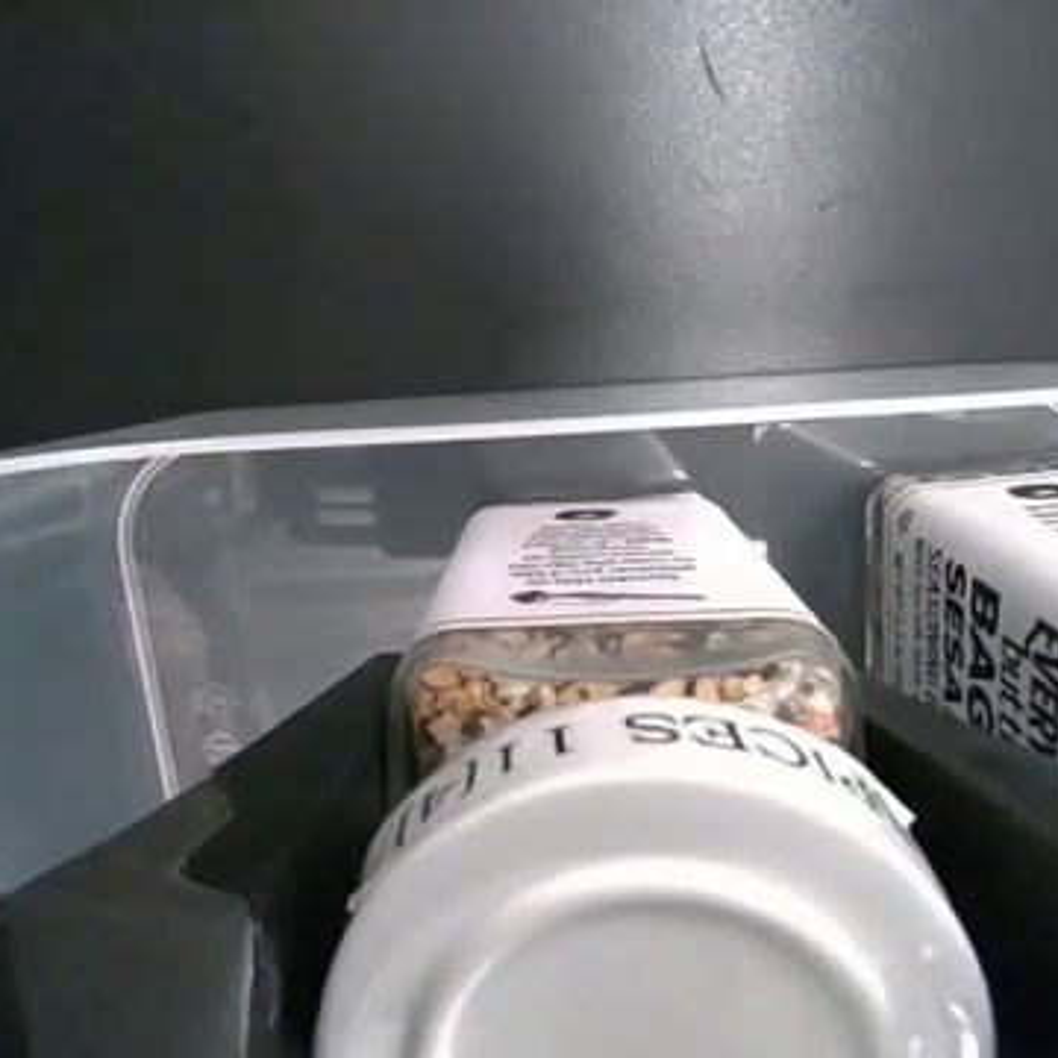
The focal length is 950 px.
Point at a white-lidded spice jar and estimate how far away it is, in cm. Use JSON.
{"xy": [609, 598], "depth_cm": 9.3}
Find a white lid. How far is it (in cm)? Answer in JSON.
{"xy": [648, 894], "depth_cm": 5.8}
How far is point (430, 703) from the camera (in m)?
0.08
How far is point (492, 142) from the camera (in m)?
0.15
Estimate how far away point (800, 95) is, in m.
0.15
